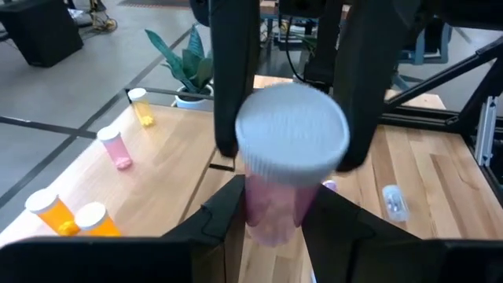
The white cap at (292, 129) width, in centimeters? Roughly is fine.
roughly 3 centimeters
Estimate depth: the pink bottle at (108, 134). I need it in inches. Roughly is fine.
13 inches from the camera.
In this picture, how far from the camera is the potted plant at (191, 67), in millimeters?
Approximately 568 millimeters.
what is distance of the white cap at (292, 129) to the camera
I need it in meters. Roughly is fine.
Roughly 0.07 meters.
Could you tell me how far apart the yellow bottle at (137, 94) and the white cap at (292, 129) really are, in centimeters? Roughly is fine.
Looks like 40 centimeters.
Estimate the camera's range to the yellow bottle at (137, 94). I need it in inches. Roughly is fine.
16 inches.
